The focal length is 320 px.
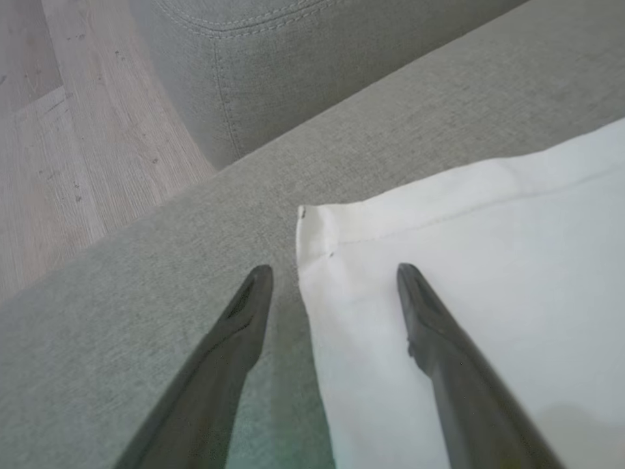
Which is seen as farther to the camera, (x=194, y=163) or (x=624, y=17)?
(x=194, y=163)

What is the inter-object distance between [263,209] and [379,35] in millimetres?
203

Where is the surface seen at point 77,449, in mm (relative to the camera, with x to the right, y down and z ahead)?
(-78, 71, 103)

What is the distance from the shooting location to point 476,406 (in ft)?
0.190

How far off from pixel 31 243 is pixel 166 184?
0.274 metres

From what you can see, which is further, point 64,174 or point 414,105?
point 64,174

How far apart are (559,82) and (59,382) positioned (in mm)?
230

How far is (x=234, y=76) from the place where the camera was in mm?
249

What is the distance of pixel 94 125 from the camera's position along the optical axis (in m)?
0.687

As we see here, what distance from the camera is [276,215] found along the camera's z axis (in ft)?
0.418

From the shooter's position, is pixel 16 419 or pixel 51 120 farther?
pixel 51 120

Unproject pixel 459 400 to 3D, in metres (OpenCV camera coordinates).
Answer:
(0.030, 0.034, 0.061)

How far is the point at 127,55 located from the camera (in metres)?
0.756

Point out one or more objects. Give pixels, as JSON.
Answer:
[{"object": "bare grey sofa cushion", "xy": [111, 338]}]

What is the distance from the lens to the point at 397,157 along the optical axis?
0.418ft

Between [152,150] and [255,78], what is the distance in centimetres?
47.3

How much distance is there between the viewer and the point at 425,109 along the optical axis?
0.138 metres

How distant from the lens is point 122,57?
75.6 cm
